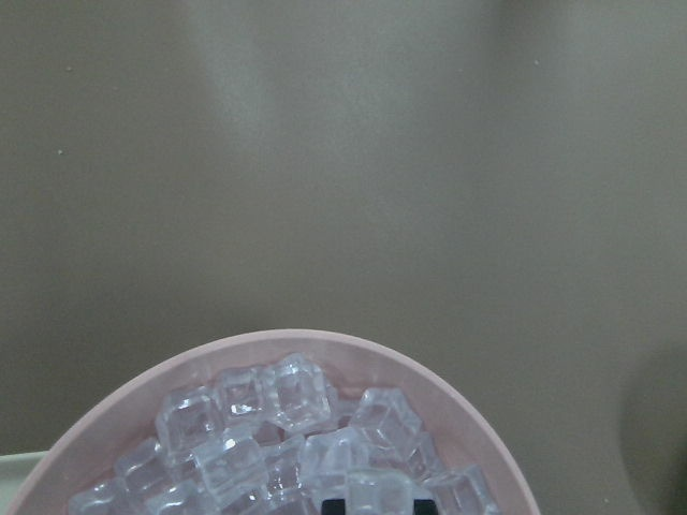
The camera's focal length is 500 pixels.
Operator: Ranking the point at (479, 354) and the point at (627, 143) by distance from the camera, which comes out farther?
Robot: The point at (627, 143).
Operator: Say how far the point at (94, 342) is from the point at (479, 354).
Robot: 225 mm.
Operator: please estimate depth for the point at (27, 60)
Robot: 302 mm.
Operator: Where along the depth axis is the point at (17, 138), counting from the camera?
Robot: 287 mm.
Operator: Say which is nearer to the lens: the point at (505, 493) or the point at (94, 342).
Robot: The point at (505, 493).
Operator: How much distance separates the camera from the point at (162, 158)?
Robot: 305 mm.
